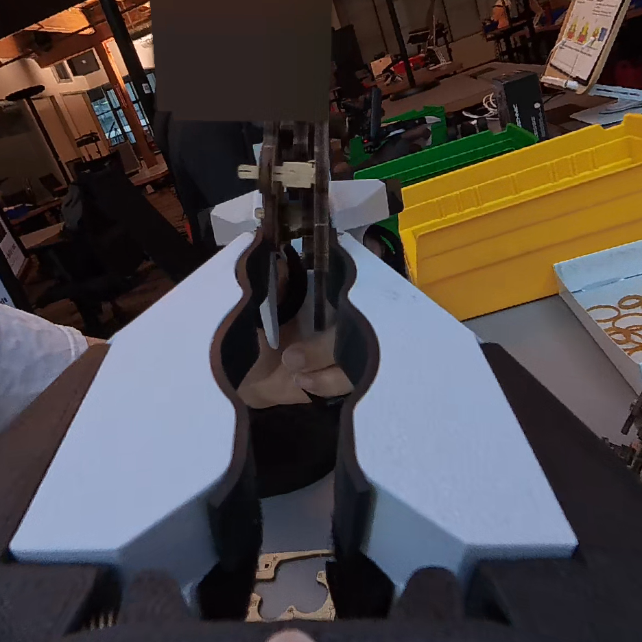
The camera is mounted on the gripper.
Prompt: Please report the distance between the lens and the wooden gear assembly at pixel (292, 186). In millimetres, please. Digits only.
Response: 125

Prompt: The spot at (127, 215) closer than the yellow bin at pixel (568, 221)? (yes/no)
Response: No.

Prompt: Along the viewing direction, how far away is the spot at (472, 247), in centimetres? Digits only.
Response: 51.3

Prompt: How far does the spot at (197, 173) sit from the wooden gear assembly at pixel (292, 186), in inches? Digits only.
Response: 42.8

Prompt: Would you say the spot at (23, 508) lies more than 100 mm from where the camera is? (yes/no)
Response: No.

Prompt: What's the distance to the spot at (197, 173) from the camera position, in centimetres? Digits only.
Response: 114.0

